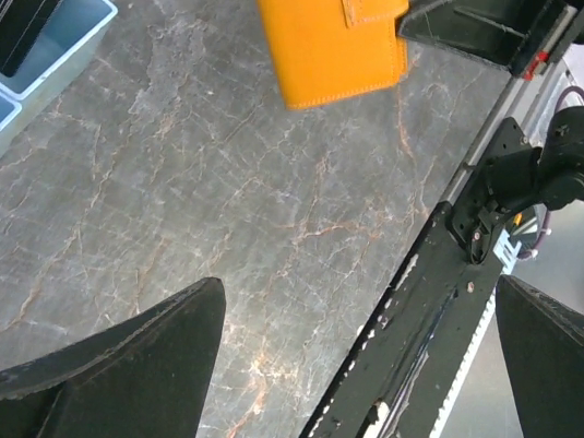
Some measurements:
What depth would a depth sensor at the camera report for the card holder at (331,1), in cm?

Maybe 24.8 centimeters.

Quick one: is the card holder at (331,1) leftward of the tool tip? (yes/no)

Yes

